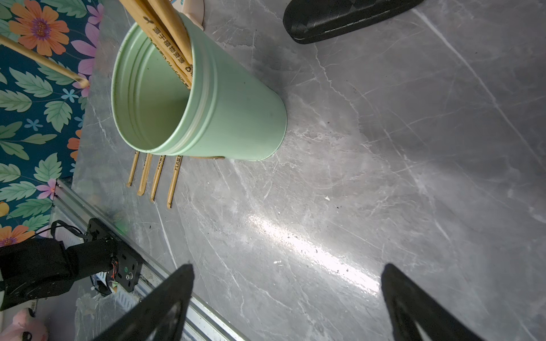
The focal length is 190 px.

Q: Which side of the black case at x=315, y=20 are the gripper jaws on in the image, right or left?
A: left
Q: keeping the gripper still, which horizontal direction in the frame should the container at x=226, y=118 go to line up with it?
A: right
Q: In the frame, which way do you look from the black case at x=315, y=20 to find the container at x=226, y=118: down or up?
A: down
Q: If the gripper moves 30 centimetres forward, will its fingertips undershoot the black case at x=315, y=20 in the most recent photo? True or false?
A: false
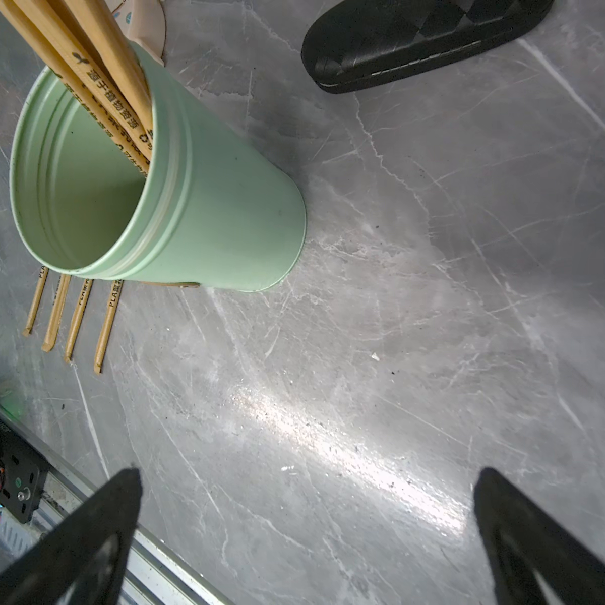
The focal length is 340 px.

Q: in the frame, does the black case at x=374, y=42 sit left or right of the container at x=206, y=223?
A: right
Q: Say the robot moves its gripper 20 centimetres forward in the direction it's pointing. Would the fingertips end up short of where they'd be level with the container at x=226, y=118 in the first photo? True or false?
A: false
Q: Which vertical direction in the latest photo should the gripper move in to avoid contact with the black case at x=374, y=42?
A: down
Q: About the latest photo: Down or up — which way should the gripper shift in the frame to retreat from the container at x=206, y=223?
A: down
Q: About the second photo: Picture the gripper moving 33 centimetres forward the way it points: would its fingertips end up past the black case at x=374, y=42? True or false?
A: true
